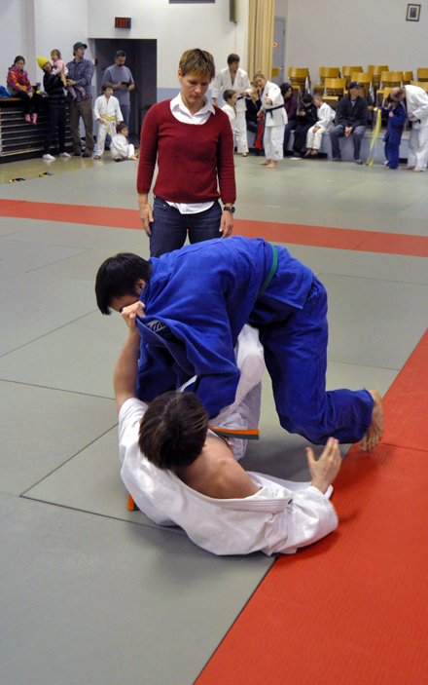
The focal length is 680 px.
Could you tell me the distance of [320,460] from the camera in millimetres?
2486

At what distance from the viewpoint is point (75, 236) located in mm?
7000

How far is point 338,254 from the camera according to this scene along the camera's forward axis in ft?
21.3

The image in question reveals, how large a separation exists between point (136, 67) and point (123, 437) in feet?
60.7

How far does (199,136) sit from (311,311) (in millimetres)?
1608

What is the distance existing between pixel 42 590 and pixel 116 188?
8567 millimetres

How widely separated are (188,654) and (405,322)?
329 cm

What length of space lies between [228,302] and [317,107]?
1274 cm

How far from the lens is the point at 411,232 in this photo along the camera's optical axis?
24.9 ft

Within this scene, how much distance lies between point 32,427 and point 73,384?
51 centimetres

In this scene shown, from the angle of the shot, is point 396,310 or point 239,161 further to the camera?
point 239,161

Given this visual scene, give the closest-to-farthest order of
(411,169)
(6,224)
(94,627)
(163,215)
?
(94,627) → (163,215) → (6,224) → (411,169)

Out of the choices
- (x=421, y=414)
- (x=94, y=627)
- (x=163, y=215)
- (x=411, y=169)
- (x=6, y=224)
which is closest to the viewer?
(x=94, y=627)

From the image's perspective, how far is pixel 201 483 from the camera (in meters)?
2.18

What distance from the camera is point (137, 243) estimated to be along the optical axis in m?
6.78

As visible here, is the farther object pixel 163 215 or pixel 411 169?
pixel 411 169

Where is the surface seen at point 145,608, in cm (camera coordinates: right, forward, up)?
(-20, 204, -79)

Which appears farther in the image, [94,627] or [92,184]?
[92,184]

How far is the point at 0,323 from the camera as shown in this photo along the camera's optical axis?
14.8 ft

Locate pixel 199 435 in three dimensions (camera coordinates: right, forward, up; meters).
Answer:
(-0.04, 2.07, -0.28)

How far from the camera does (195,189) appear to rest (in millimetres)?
3877

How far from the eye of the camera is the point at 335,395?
2.83m

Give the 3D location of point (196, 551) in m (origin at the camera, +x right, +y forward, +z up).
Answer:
(-0.06, 2.31, -0.71)
